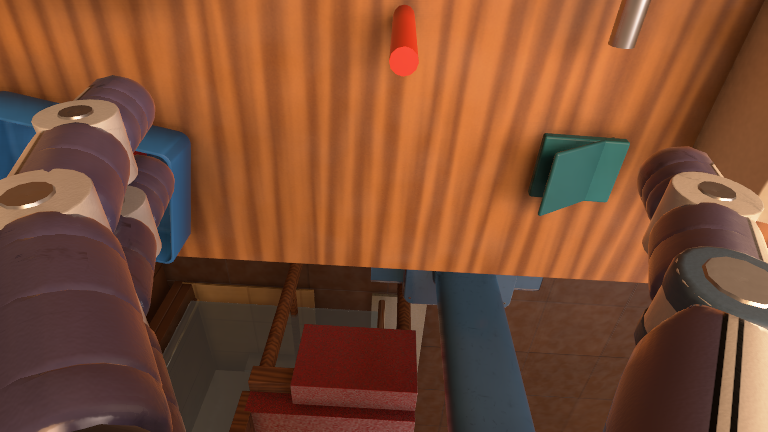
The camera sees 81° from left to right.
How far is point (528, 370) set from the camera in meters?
1.96

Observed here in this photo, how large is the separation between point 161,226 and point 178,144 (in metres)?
0.12

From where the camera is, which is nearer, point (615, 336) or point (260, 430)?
point (260, 430)

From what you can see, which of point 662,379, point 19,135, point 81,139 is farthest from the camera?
point 19,135

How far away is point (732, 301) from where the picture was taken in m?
0.07

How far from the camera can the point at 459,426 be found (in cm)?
83.3

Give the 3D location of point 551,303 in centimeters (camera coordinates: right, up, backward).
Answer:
(63.5, -33.2, -171.7)

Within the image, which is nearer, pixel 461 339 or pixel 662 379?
pixel 662 379

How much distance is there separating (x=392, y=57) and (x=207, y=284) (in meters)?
1.65

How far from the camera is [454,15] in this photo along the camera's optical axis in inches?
13.04

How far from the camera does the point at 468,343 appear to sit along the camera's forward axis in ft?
3.21

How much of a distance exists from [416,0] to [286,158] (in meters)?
0.17

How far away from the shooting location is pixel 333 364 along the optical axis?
1188mm

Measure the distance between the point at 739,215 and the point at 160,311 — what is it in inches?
69.27

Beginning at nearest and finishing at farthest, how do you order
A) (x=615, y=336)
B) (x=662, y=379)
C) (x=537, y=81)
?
(x=662, y=379)
(x=537, y=81)
(x=615, y=336)

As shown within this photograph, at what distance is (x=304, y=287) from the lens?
1.72 m

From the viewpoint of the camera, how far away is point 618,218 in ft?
1.41

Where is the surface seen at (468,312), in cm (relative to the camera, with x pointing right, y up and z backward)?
(19.6, -22.4, -105.2)

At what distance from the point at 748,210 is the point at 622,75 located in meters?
0.30

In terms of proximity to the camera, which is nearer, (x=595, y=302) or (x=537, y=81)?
(x=537, y=81)

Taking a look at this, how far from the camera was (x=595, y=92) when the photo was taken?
36.1 centimetres

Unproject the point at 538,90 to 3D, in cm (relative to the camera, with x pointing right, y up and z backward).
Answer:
(12.3, 10.0, -36.1)

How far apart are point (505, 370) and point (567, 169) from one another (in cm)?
66.8
